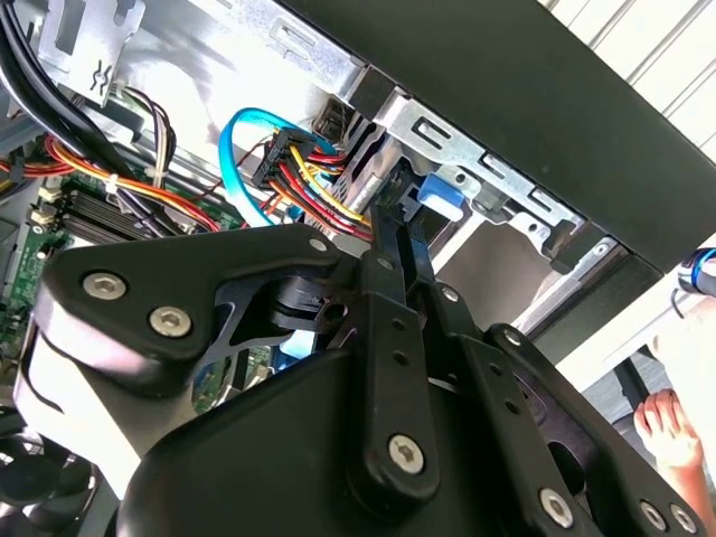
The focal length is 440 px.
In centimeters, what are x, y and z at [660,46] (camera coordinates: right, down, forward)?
(19.6, -14.1, 28.2)

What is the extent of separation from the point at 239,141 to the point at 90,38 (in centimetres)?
10.7

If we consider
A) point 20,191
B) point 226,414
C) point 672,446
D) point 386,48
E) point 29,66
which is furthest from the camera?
point 672,446

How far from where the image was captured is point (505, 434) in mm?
75

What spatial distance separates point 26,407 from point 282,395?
0.158 feet

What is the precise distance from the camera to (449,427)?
82 millimetres

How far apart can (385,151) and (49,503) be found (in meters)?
0.35

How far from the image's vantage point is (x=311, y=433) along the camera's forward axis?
6.9 centimetres

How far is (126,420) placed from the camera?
2.59 inches

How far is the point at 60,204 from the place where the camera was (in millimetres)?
292

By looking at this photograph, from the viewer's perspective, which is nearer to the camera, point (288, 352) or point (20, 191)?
point (288, 352)

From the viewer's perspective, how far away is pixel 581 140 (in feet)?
0.43

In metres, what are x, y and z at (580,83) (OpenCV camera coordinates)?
(0.062, -0.051, 0.122)

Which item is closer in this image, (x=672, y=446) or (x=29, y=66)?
(x=29, y=66)

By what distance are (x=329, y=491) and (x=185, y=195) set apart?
29.5cm

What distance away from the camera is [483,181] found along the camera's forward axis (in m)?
0.16

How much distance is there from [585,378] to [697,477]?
391mm

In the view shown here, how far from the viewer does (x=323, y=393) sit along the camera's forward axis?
0.252ft

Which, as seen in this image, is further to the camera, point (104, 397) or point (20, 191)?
point (20, 191)

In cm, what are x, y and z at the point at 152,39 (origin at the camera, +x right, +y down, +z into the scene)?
(-12.4, -13.8, 26.6)

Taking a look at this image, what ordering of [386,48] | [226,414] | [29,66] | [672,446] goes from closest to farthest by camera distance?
[226,414], [386,48], [29,66], [672,446]

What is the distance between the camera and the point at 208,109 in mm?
292

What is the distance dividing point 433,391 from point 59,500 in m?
0.36
